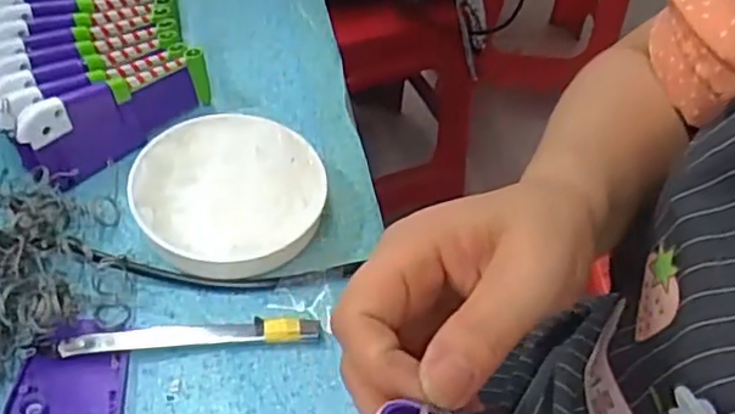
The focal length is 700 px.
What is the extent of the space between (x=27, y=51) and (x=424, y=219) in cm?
27.9

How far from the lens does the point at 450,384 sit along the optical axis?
0.219 meters

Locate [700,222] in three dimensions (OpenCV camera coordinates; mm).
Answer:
(138, 6, 295)

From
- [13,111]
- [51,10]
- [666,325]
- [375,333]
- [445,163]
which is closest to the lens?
[375,333]

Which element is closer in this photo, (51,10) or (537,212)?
(537,212)

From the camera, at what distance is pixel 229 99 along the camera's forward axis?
0.458 meters

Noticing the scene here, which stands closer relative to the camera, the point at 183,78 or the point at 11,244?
the point at 11,244

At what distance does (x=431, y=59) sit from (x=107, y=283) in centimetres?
72.6

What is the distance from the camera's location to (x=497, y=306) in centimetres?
23.2

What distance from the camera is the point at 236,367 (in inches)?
13.66

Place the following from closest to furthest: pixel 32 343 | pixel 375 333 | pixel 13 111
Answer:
pixel 375 333 → pixel 32 343 → pixel 13 111

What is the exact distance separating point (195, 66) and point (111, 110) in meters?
0.061

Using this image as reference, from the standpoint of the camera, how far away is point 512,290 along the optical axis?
9.25 inches

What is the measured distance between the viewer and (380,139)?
4.945 feet

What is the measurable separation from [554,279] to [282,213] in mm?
186

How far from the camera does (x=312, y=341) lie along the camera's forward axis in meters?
0.356

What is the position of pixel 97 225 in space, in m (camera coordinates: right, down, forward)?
(-0.150, 0.010, 0.383)

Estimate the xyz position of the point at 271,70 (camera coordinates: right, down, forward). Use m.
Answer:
(-0.066, -0.095, 0.484)

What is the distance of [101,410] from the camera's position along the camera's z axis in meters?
0.326

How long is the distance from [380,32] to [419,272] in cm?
74.8

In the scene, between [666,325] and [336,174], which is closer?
[666,325]

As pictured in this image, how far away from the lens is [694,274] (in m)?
0.286

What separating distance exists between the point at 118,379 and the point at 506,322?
20.1 cm
